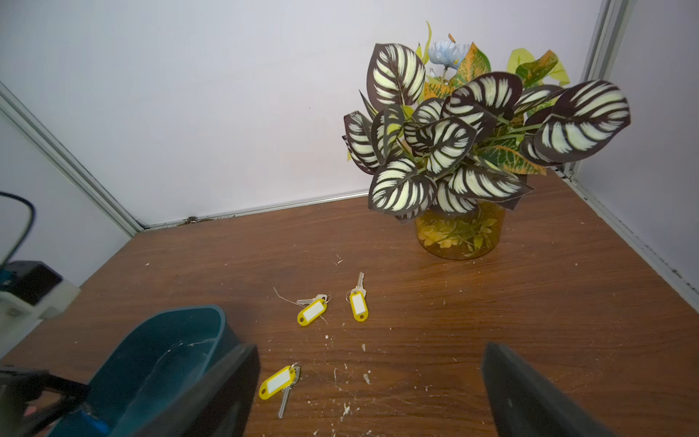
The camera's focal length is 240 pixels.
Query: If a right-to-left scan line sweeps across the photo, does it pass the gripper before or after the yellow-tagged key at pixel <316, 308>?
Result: before
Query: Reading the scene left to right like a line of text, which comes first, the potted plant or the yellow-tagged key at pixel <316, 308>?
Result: the yellow-tagged key
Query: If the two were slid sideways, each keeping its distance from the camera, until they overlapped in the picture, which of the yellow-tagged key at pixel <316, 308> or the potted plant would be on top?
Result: the potted plant
